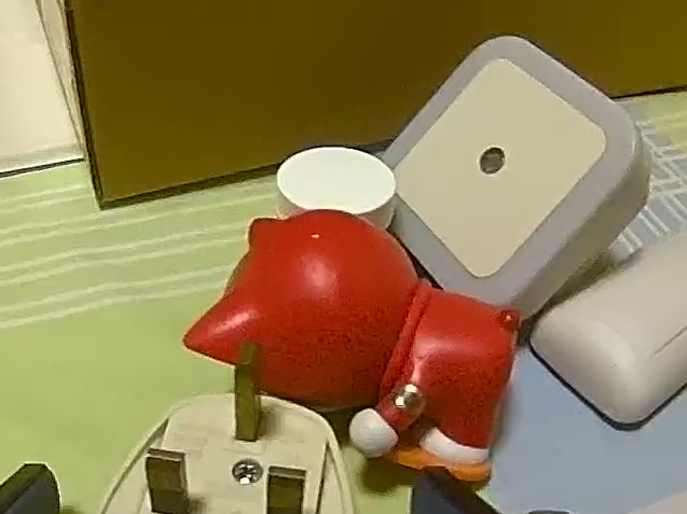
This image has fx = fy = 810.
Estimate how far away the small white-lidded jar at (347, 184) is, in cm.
20.9
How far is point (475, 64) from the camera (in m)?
0.213
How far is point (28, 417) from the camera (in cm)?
19.0
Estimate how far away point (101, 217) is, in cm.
24.5
